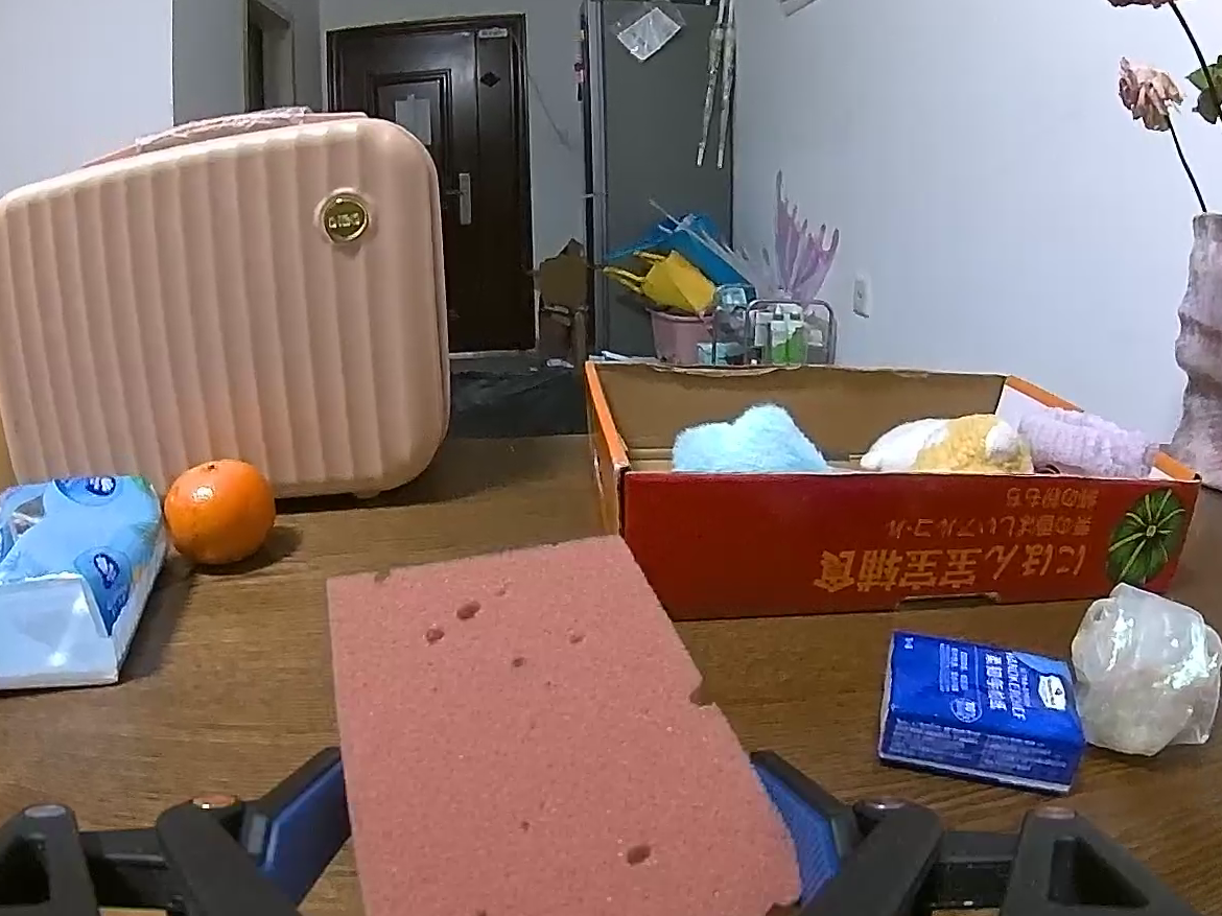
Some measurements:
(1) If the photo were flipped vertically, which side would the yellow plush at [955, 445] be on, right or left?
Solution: right
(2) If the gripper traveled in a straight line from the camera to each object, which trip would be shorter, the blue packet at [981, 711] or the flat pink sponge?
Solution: the flat pink sponge
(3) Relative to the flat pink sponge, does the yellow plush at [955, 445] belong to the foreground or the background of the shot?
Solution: the background
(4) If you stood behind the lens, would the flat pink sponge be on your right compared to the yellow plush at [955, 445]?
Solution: no
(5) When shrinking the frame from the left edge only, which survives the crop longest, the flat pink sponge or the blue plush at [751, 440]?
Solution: the blue plush
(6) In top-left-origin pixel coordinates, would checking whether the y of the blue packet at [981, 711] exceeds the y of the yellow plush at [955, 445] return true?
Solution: yes
